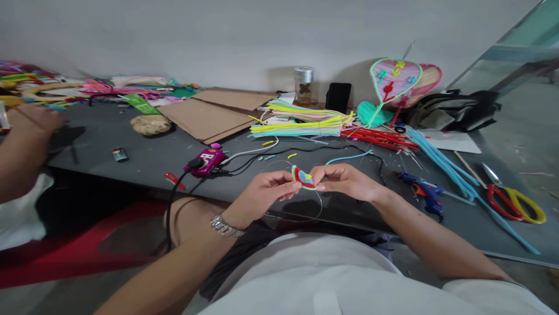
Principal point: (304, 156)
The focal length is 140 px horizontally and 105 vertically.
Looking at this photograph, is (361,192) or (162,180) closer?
(361,192)

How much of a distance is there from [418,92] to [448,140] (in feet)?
0.803

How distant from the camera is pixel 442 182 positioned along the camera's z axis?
1.286ft

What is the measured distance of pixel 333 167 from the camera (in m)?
0.243

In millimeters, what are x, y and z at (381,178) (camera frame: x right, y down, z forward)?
(213, 79, 393)

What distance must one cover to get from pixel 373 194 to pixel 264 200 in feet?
0.558

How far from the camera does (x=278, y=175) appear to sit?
253 mm

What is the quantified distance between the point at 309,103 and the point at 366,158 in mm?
377

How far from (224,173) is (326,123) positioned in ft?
1.188

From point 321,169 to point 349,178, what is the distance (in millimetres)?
49

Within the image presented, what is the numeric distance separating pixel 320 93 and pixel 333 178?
0.529 meters

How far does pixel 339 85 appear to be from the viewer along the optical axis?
513 mm

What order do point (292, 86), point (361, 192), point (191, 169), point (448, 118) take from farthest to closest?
point (292, 86) → point (448, 118) → point (191, 169) → point (361, 192)

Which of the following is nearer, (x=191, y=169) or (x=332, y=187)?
(x=332, y=187)

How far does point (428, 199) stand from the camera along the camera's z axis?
1.092 feet

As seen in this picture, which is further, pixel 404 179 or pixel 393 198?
pixel 404 179

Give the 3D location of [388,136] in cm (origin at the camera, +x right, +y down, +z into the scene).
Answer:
(29.3, -9.3, 49.6)

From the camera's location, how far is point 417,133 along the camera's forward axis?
0.490m

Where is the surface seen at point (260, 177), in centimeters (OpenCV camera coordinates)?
(-7.4, 4.7, 24.1)

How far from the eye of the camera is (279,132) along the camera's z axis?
46.8 centimetres

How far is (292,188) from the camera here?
0.233 meters

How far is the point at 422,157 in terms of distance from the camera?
440 millimetres

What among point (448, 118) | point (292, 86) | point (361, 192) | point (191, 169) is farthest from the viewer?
point (292, 86)
